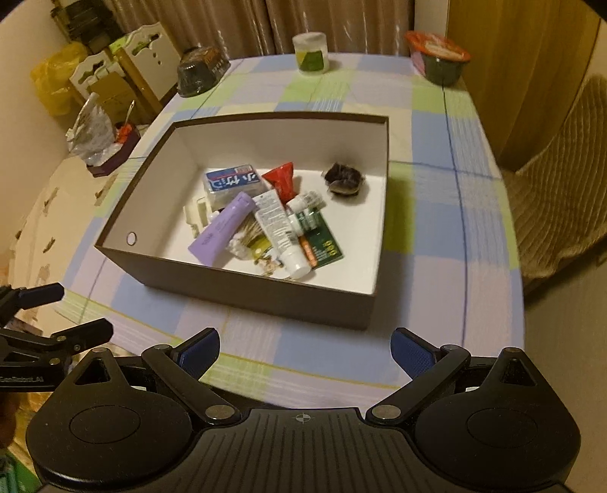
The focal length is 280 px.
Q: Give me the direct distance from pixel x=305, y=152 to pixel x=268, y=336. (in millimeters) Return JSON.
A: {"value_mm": 265}
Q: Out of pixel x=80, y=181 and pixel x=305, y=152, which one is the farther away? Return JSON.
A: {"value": "pixel x=80, y=181"}
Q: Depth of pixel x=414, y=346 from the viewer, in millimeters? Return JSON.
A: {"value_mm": 100}
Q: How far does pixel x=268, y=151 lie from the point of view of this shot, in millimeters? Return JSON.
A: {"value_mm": 410}
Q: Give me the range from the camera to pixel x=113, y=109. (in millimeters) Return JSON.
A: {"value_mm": 1010}
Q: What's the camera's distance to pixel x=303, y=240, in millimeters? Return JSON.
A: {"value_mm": 372}
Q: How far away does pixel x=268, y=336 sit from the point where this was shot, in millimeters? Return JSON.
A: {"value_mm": 336}
